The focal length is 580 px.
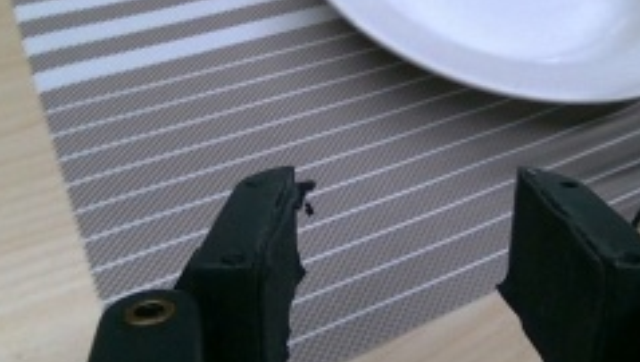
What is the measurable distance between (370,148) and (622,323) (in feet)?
0.570

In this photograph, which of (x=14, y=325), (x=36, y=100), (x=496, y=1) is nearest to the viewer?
(x=14, y=325)

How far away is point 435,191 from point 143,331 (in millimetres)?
177

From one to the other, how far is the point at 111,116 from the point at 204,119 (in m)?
0.038

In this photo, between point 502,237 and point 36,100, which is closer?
point 502,237

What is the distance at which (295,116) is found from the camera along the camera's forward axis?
0.248m

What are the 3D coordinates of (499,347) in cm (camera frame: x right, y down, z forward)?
(6.2, 5.7, 19.5)

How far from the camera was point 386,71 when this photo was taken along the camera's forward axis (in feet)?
0.873

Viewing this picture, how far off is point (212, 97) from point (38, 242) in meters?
0.088

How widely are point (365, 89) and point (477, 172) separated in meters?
0.062

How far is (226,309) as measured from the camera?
7.5 cm

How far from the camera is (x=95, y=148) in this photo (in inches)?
9.21

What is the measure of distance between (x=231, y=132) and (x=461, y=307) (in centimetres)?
11.4

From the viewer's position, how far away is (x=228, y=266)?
7.4cm

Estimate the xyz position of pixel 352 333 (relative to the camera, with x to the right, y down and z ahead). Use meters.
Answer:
(0.011, 0.052, 0.196)

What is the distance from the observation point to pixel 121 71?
25.7 centimetres

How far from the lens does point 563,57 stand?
0.869 feet

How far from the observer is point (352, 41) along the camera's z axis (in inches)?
10.84

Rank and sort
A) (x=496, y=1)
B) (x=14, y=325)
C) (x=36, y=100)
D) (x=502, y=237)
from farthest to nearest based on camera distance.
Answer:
(x=496, y=1) > (x=36, y=100) > (x=502, y=237) > (x=14, y=325)

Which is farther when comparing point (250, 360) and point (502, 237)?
point (502, 237)

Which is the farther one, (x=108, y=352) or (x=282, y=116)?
(x=282, y=116)

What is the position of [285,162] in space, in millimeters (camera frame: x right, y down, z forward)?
(-13, -7, 234)

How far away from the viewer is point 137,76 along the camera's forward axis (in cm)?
25.6
